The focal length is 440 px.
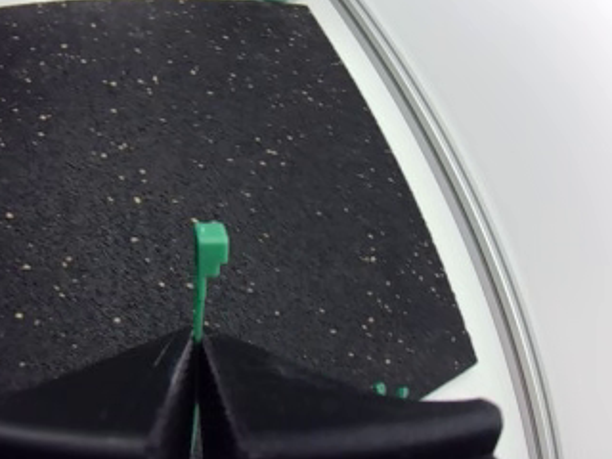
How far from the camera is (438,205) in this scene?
2.026ft

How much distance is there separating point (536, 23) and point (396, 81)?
10.04 inches

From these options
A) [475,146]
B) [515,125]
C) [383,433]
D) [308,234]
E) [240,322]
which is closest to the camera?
[383,433]

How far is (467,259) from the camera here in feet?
1.99

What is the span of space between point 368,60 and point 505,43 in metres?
0.24

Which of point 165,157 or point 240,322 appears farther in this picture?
point 165,157

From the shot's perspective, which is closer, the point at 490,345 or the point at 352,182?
the point at 352,182

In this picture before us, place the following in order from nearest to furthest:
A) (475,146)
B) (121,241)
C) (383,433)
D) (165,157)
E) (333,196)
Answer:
(383,433) → (121,241) → (165,157) → (333,196) → (475,146)

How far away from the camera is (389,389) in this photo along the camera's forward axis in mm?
443

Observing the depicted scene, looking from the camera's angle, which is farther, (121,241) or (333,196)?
(333,196)

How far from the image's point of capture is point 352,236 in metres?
0.50

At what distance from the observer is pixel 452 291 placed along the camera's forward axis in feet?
1.78

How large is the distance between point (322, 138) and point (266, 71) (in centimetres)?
11.6

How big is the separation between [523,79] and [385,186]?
254 millimetres

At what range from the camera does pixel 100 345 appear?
12.74 inches

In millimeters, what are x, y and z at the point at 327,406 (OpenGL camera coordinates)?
(3, -21, -50)

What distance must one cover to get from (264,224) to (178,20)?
1.012ft

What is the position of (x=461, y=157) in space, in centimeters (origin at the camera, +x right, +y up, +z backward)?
(24.3, 10.6, -63.4)

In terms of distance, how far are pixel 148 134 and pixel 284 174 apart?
0.511ft

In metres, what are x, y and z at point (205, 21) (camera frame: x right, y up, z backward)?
(-0.126, 0.285, -0.535)

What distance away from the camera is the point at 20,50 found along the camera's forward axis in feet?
1.28

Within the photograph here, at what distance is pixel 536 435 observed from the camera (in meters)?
0.54

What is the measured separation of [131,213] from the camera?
0.38 metres
